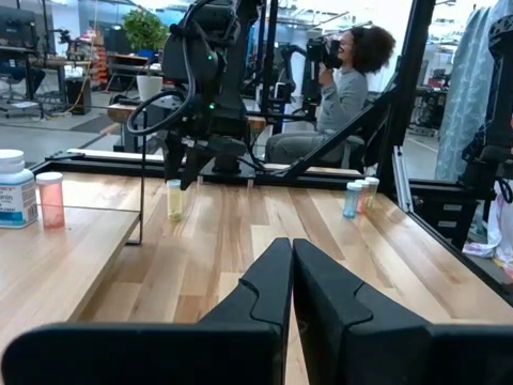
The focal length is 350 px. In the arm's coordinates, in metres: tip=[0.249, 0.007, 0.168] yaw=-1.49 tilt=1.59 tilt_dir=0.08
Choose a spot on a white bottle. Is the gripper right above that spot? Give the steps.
White bottle: at (5, 187)
Where the gripper would land: below the picture
Error right in the picture ≈ -0.291 m
Error up in the picture ≈ 0.263 m
Picture right, in the arm's axes = (cos(yaw), sin(yaw)) = (cos(-1.49), sin(-1.49)) = (0.081, -0.997)
Picture up, in the arm's axes = (-sin(yaw), cos(yaw)) = (0.997, 0.081)
Move = error right * picture right + error up * picture up = -0.291 * (0.081, -0.997) + 0.263 * (0.997, 0.081) = (0.239, 0.311) m
Goal = tip + move = (0.249, 0.007) + (0.239, 0.311) = (0.488, 0.318) m
Distance to move = sqrt(0.239^2 + 0.311^2) = 0.392 m
Lined up (within 0.02 m)? 0.392 >= 0.02, so no
